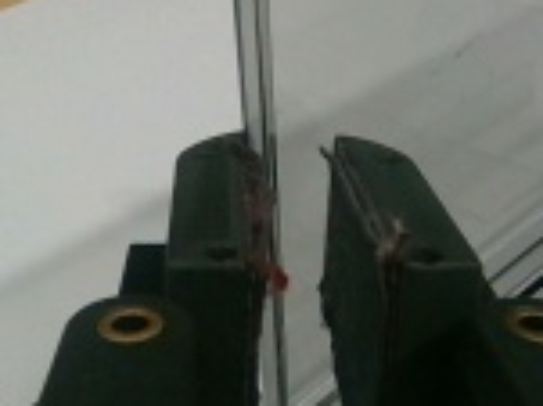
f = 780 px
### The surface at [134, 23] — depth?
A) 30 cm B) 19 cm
A

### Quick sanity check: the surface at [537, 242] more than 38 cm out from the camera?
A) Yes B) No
B

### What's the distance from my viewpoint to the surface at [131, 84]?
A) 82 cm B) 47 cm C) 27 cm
C

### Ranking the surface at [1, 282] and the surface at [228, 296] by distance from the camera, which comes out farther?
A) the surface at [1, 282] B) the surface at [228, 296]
A

